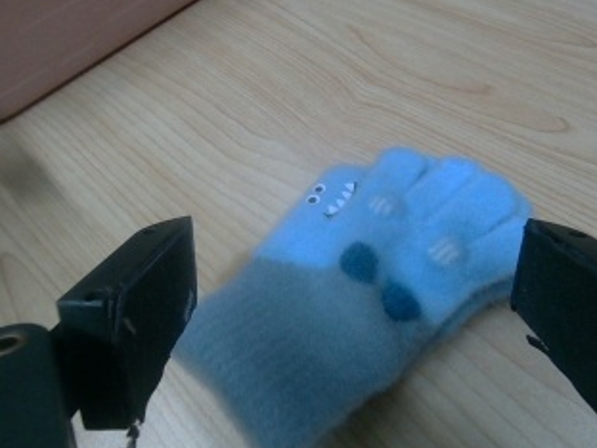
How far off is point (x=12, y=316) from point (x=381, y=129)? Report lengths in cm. 18.8 centimeters
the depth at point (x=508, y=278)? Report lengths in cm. 14.0 centimeters
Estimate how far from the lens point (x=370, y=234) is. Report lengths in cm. 14.9 centimeters
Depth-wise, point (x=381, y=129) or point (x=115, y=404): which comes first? point (x=115, y=404)
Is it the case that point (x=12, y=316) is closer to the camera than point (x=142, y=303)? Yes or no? no
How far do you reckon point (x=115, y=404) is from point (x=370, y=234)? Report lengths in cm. 10.1 centimeters
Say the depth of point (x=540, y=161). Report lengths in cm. 18.2 centimeters
